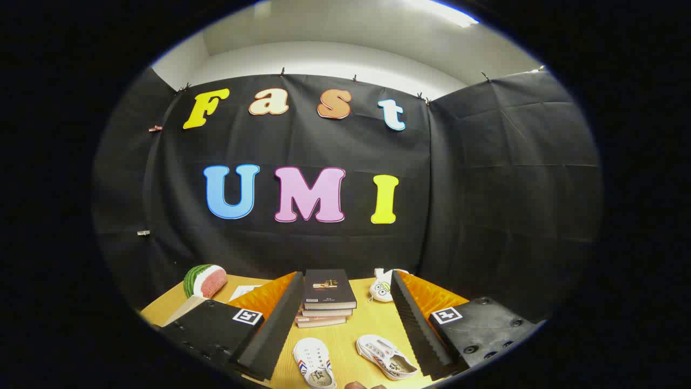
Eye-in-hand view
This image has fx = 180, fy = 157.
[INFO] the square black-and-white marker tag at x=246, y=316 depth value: 6.0 cm.
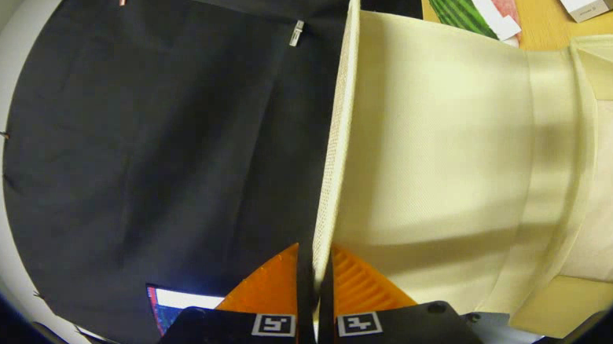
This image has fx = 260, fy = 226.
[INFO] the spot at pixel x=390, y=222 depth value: 16.9 cm.
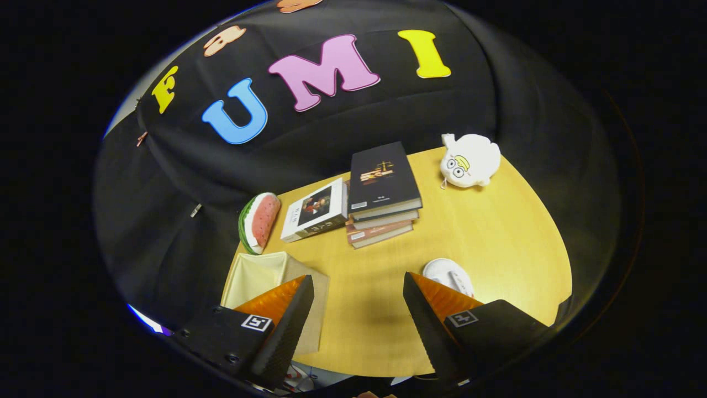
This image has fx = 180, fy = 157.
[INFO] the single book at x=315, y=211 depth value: 54.4 cm.
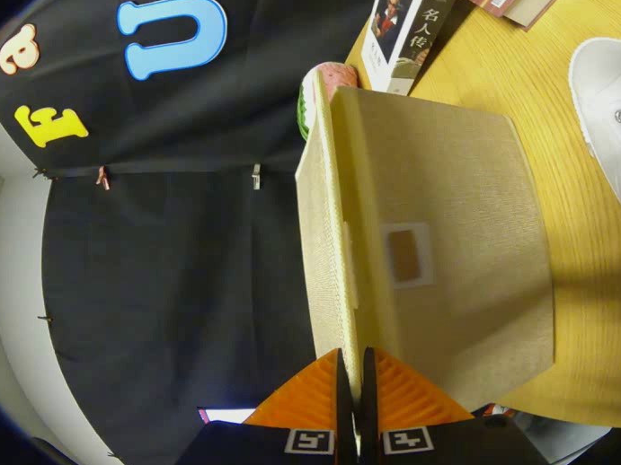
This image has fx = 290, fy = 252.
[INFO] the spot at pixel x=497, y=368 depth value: 16.3 cm.
